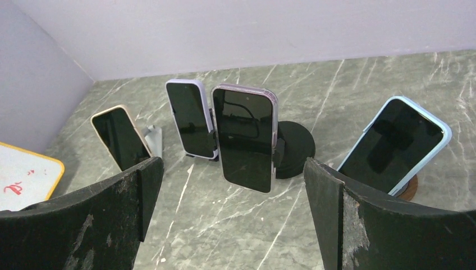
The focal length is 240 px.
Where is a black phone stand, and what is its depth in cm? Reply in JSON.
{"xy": [294, 149], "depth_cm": 41.9}
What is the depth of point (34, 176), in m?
0.534
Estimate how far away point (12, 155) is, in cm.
52.7
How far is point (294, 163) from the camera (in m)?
0.406
